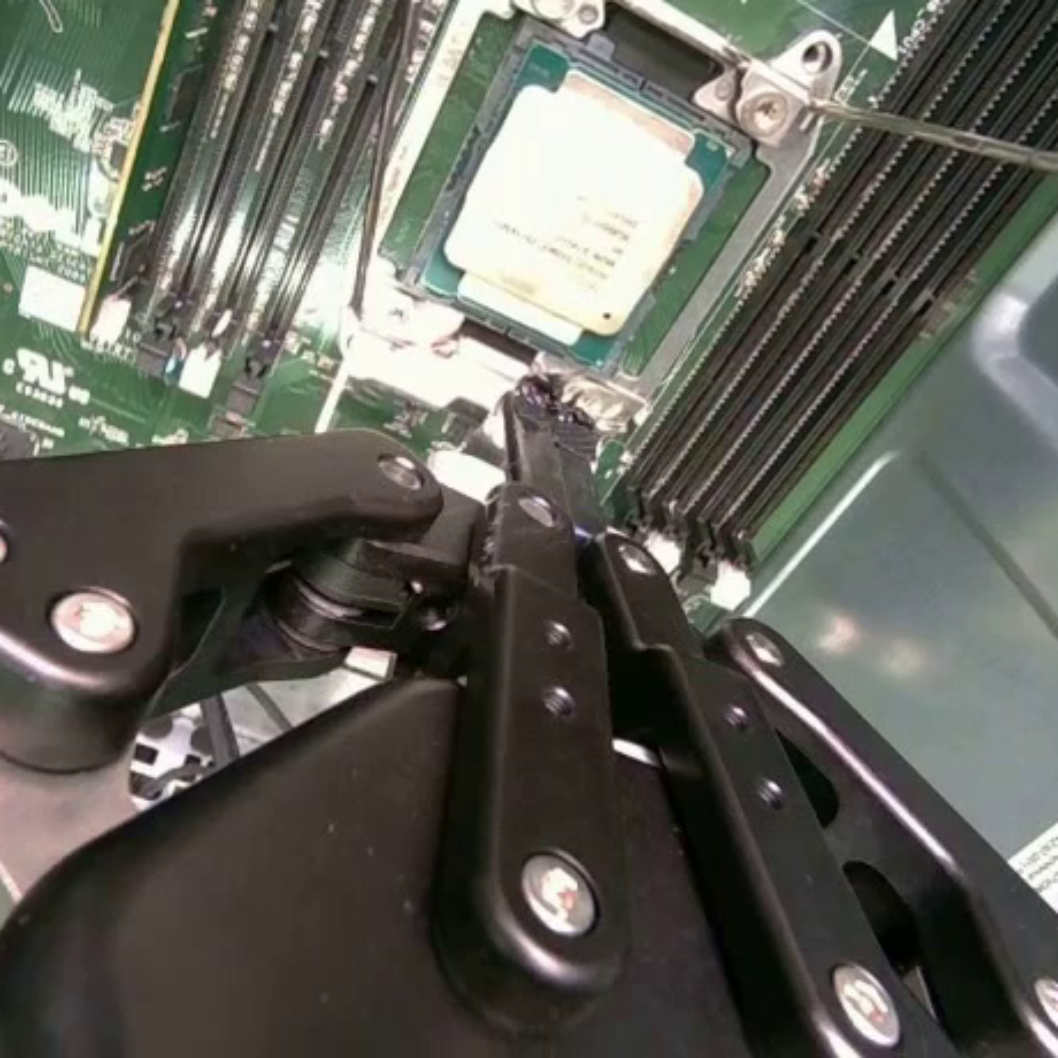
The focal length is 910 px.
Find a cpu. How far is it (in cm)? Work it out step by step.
Location: (573, 196)
Edge pixels: (517, 317), (633, 100)
Span in the image = √((633 - 517)² + (317 - 100)²) = 246 px
Physical span ≈ 4.8 cm
Distance = focal length × physical span / span in the image = 910 × 4.8 / 246 = 17.8 cm
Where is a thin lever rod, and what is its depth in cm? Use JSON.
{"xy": [948, 136], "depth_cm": 13.4}
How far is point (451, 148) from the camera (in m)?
0.18
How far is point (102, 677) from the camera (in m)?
0.07
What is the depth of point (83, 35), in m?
0.17
